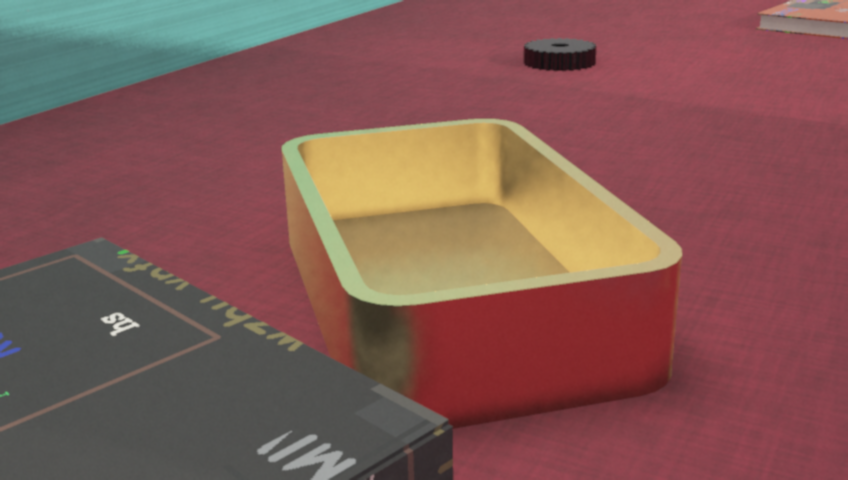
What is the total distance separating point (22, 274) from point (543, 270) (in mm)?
135

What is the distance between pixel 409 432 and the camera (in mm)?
167

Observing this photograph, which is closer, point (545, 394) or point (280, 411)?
point (280, 411)

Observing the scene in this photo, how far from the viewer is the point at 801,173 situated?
1.129 feet

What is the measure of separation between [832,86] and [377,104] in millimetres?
217

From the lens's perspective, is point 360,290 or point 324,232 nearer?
point 360,290

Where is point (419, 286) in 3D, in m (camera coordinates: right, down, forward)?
(-0.001, 0.013, 0.258)

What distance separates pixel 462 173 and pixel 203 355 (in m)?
0.137

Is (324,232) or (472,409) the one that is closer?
(472,409)

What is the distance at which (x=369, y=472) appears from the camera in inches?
6.24

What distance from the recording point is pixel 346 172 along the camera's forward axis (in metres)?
0.299

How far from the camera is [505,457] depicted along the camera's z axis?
19.2 centimetres

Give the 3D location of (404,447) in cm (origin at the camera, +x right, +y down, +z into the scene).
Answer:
(-0.3, 3.5, 16.4)

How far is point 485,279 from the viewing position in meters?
0.261

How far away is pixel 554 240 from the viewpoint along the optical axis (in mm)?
272

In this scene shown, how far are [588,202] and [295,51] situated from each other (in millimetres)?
351

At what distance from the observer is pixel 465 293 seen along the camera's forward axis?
19.2cm

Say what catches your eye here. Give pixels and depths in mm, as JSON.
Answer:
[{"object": "tray", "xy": [475, 234], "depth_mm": 291}]
